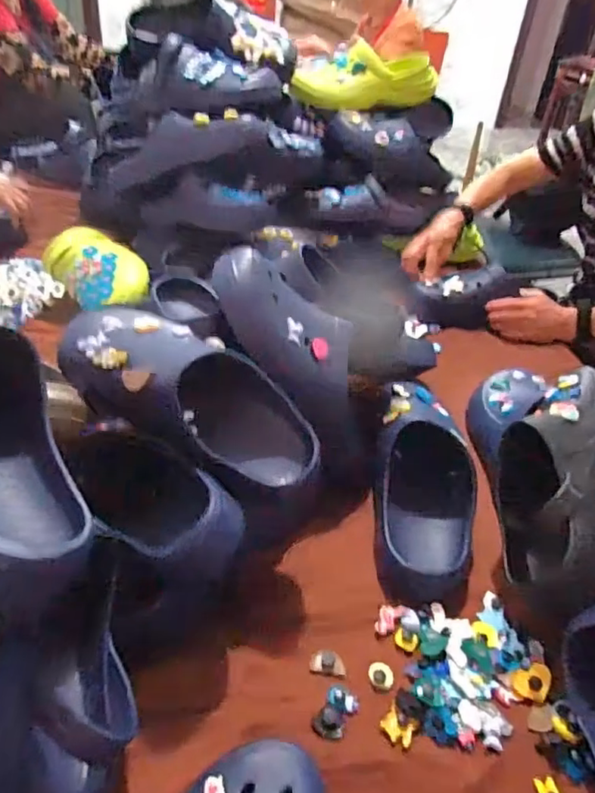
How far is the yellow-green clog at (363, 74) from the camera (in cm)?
111.4
